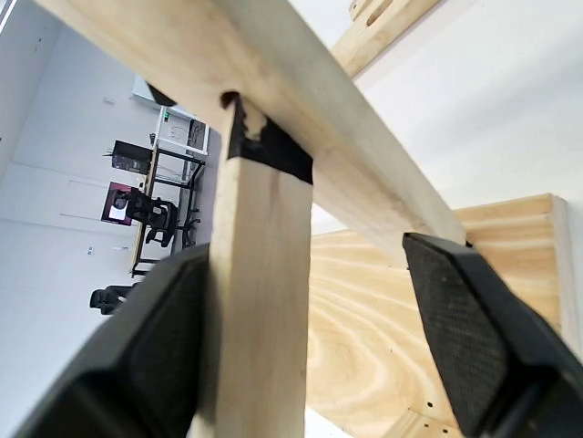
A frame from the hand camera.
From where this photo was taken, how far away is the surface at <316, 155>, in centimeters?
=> 8.7 centimeters
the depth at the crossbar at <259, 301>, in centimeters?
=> 6.9 centimeters
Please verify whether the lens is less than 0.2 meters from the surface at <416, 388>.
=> yep
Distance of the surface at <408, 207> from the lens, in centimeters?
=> 9.9 centimeters
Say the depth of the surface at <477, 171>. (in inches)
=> 6.3 inches
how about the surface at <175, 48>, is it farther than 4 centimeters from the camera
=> yep
